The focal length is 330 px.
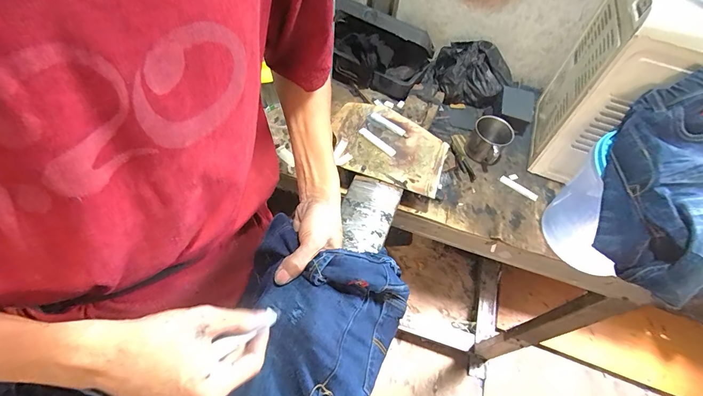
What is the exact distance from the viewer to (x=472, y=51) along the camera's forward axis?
0.787 m

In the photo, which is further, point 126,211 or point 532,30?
point 532,30

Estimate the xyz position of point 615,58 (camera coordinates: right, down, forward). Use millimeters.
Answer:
(409, -216, 514)

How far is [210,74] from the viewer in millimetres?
247

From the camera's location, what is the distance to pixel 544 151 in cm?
69.0

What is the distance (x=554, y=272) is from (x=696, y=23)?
0.455m

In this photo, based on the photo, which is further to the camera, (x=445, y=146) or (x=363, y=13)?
(x=363, y=13)

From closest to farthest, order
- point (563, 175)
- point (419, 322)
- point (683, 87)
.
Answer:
point (683, 87), point (563, 175), point (419, 322)

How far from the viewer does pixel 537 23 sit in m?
0.856

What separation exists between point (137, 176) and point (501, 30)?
0.975 m

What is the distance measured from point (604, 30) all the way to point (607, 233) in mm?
385

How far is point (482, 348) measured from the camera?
1190 mm

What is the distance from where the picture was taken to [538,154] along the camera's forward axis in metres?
0.712

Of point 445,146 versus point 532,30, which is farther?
point 532,30

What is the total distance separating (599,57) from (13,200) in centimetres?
77.5

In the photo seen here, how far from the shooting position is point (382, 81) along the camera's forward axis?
0.805 meters

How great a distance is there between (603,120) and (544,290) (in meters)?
0.974

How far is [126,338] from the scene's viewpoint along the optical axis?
253 mm

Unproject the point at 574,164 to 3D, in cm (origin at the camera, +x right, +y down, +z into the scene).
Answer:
(44.8, -6.7, 67.0)

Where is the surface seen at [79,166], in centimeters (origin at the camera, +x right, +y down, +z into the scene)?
(-17.2, -2.0, 21.0)

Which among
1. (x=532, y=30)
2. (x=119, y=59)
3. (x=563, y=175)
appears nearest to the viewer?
(x=119, y=59)

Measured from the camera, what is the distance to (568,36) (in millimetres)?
834

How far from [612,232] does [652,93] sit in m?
0.228
